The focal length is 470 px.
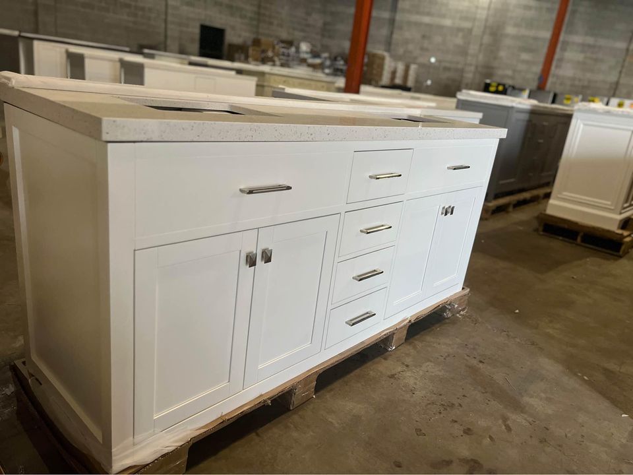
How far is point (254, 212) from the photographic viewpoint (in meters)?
1.40

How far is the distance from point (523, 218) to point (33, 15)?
26.8 ft

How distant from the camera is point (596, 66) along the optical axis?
960cm

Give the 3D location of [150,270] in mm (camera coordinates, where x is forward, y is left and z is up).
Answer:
(1206, 423, -85)

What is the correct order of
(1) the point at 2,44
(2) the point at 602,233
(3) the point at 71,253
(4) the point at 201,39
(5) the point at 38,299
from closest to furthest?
(3) the point at 71,253 < (5) the point at 38,299 < (2) the point at 602,233 < (1) the point at 2,44 < (4) the point at 201,39

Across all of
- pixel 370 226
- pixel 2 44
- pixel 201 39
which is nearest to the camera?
pixel 370 226

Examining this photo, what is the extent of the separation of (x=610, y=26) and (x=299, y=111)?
10.1 m

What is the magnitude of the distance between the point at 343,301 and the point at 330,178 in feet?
1.83

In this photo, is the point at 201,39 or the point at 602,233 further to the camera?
the point at 201,39

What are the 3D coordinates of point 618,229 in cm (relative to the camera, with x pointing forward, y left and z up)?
(429, -274, 7)

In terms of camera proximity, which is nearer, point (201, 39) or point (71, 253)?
point (71, 253)

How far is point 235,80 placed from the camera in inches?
225

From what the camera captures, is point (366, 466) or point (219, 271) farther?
point (366, 466)

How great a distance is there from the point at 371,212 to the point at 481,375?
103 centimetres

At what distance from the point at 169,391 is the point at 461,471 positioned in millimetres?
1051

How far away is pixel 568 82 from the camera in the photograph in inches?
390

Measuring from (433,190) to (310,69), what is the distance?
7.76 m

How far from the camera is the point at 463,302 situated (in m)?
2.81

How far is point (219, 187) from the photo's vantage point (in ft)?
4.21

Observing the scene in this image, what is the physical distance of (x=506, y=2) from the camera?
9555 mm

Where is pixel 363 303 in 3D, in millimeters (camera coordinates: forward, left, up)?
(2047, -204, -284)

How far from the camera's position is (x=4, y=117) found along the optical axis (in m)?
1.47

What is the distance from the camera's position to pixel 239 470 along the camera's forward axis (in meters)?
1.55
